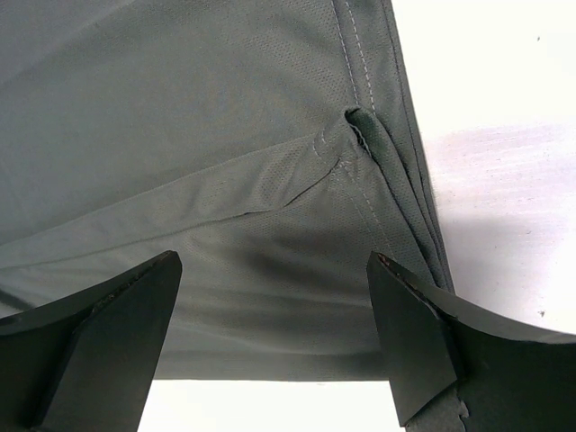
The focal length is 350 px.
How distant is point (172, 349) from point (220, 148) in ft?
0.482

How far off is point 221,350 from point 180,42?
179 mm

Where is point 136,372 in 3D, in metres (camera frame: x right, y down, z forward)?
(-0.047, 0.047, 0.108)

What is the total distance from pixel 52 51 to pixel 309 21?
0.148 m

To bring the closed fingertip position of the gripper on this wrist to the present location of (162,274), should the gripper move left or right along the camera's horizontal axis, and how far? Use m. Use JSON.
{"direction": "left", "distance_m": 0.040}

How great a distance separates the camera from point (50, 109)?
0.682ft

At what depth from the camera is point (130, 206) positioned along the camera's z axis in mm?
212

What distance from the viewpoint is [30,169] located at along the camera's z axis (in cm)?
23.1

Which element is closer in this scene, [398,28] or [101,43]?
[398,28]

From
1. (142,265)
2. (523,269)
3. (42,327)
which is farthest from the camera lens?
(523,269)

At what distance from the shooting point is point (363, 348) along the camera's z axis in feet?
0.624

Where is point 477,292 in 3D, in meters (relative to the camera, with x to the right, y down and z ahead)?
(0.087, 0.032, 0.160)

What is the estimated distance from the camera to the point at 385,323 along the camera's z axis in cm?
12.6

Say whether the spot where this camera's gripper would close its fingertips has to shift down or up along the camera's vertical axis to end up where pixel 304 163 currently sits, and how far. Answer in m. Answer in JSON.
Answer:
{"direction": "up", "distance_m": 0.044}

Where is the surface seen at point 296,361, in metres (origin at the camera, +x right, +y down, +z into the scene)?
(0.005, 0.083, 0.208)

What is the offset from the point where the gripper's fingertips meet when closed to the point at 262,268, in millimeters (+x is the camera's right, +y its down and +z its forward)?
(-8, 9, 45)

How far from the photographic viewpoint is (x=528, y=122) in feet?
0.437

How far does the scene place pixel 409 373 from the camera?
0.102 meters

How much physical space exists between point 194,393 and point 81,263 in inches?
4.79

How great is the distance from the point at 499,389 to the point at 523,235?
10.9cm

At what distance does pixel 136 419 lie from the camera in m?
0.110

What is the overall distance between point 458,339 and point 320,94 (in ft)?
0.383

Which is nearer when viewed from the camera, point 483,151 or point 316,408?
point 483,151

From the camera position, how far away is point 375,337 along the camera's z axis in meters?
0.185

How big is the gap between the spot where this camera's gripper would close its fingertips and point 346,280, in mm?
49

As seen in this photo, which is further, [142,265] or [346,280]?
[346,280]

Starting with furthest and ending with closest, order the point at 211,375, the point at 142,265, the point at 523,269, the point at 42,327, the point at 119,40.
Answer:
the point at 211,375, the point at 119,40, the point at 523,269, the point at 142,265, the point at 42,327
